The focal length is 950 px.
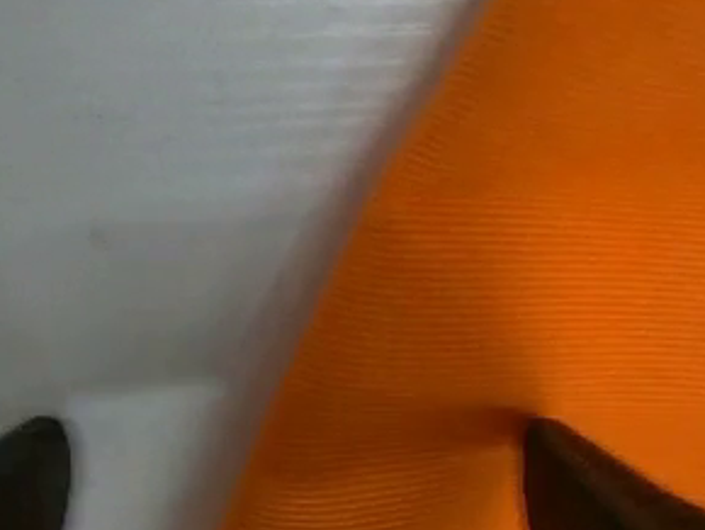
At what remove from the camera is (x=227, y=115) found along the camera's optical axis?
129mm

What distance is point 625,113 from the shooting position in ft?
0.439

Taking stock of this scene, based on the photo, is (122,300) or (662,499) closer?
(662,499)

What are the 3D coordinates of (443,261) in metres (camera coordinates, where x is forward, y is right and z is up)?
(0.135, 0.013, 0.000)

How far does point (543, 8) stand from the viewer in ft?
0.415

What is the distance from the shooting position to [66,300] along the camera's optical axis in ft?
0.447

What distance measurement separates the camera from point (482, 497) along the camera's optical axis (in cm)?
14.9

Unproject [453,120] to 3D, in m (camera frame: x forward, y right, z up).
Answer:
(0.131, 0.014, 0.019)

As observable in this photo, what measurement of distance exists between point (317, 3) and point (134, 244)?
0.041 meters

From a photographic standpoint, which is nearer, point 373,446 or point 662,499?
point 662,499

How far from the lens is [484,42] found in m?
0.128

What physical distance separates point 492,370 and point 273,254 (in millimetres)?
37

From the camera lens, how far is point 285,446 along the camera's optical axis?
14.6 cm

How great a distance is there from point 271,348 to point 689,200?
66mm

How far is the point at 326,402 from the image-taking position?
14.3cm

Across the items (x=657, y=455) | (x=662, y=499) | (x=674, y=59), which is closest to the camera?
(x=662, y=499)

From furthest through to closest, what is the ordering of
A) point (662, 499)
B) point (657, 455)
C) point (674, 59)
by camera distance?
point (657, 455) → point (674, 59) → point (662, 499)

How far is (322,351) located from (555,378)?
3.6cm

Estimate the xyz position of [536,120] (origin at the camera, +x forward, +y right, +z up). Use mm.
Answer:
(131, 25, 19)

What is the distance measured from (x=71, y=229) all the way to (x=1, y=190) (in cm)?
1.1

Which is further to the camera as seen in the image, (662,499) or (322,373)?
(322,373)

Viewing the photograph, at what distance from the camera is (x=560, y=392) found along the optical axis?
0.146m

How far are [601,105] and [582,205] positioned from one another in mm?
14
